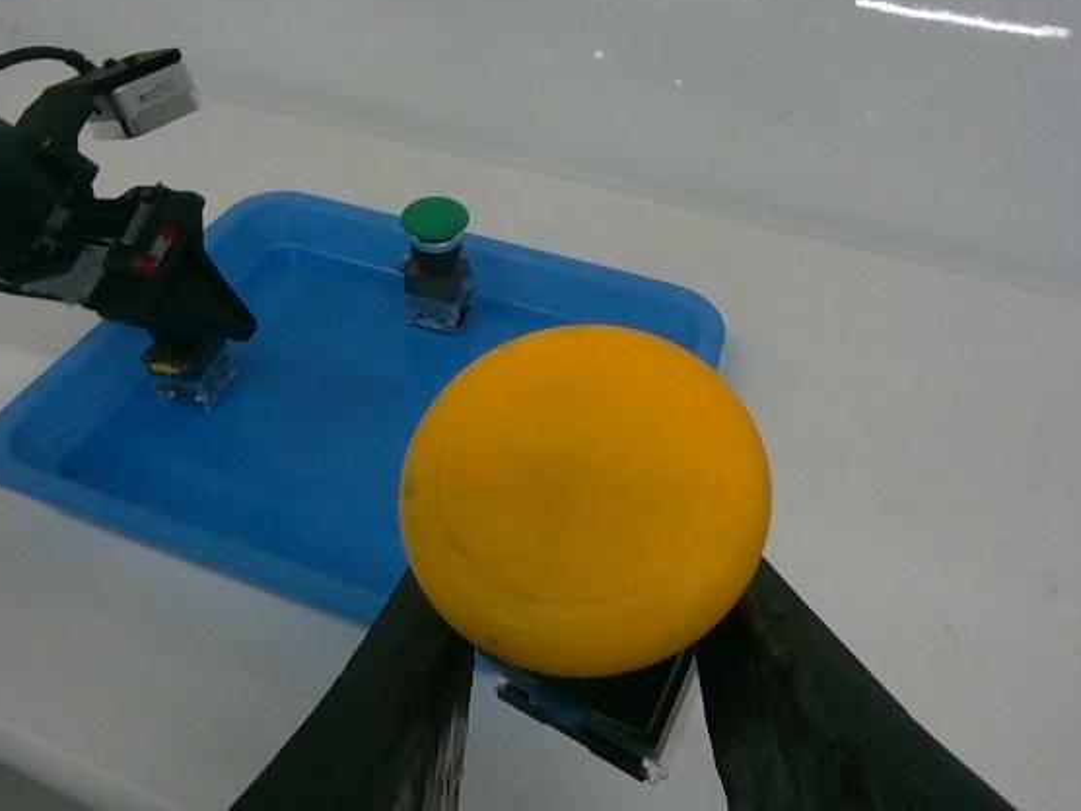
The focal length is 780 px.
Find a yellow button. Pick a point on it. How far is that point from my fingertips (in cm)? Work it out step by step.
Where the fingertips would meet: at (577, 537), depth ≈ 10.1 cm
Yellow button: at (586, 496), depth ≈ 7.0 cm
Ahead = object depth − fingertip depth = 7.0 − 10.1 = -3.1 cm
Right of the fingertips ≈ -0.2 cm
Down from the fingertips ≈ -1.1 cm
Distance = √(ahead² + right² + down²) = √((-3.1)² + (-0.2)² + (-1.1)²) = 3.3 cm
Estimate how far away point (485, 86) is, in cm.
62.0
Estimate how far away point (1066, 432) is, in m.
0.43
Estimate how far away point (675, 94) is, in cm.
57.4
